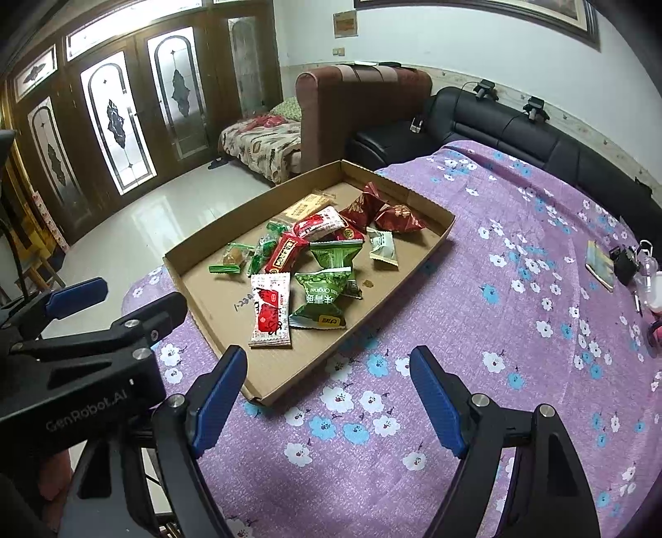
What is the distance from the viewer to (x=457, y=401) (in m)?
0.073

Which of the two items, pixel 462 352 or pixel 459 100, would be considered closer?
pixel 462 352

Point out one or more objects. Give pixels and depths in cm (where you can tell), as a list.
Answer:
- shallow cardboard tray (276,367): 20.8 cm
- white-and-red packet (270,311): 22.5 cm
- booklet (598,265)

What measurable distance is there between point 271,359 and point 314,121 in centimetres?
125.9

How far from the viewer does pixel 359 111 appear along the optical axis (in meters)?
1.162

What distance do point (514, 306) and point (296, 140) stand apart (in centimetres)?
168.7

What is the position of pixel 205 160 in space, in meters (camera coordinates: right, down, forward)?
(-1.424, -1.391, 2.484)

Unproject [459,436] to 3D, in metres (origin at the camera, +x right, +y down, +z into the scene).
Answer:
(0.041, 0.049, 0.061)

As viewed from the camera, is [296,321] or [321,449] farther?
[296,321]

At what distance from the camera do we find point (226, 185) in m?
2.047

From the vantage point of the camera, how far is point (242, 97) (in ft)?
7.593

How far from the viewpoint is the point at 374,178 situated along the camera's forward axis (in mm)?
344

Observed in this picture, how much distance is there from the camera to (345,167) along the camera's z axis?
1.208 feet

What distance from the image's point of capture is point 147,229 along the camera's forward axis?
175.9 centimetres

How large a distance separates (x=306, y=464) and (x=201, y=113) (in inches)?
123.86

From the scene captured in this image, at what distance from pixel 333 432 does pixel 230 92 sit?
320.9 centimetres

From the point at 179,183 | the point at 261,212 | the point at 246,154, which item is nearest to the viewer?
the point at 261,212

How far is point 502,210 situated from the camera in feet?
1.161
